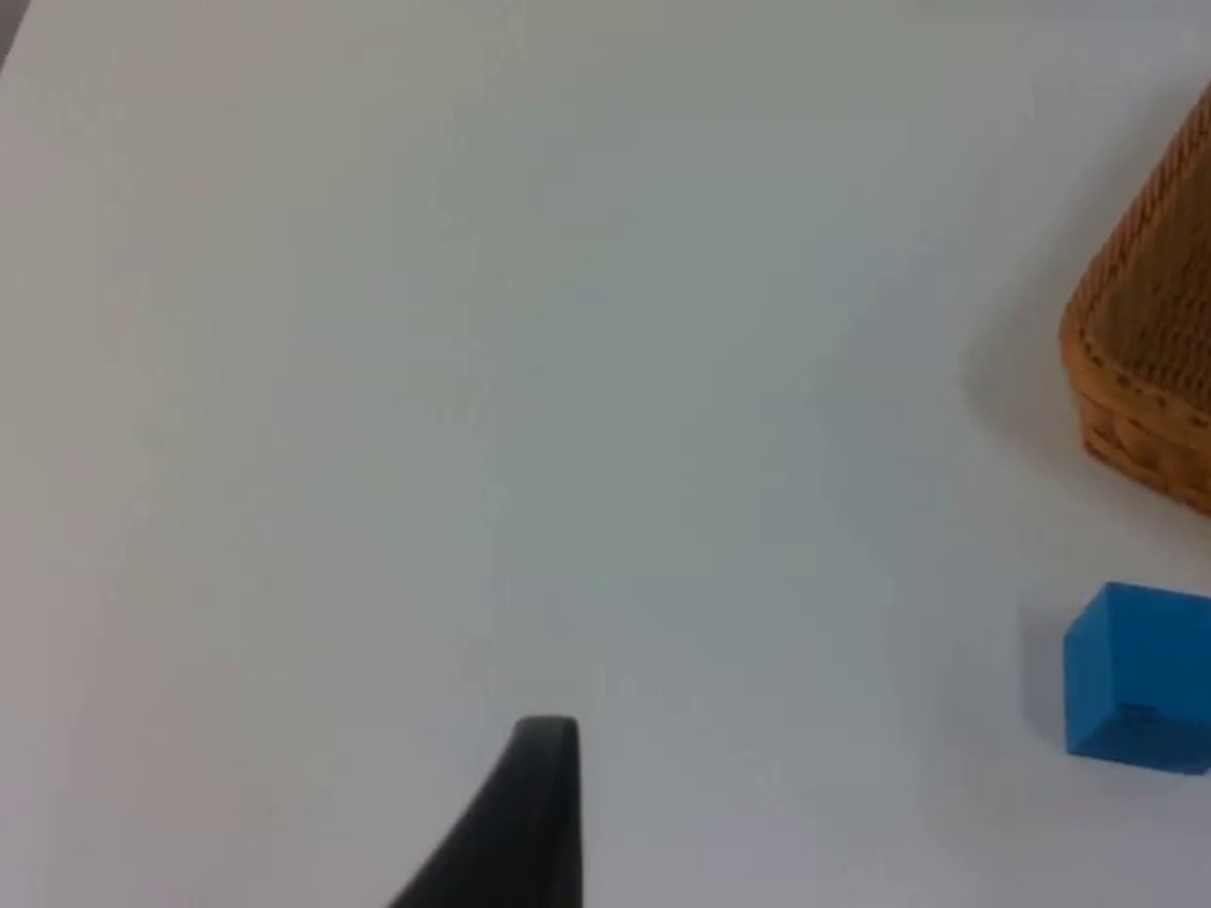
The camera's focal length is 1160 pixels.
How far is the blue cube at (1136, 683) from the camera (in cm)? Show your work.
Real span ≈ 6.6 cm
Edges: (1136, 585), (1136, 765)
Apparent span = 765 - 585 = 180 px
Depth = focal length × real span / apparent span = 1160 × 6.6 / 180 = 42.5 cm
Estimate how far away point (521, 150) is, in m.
0.599
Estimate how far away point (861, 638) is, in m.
0.454
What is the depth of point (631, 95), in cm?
62.4
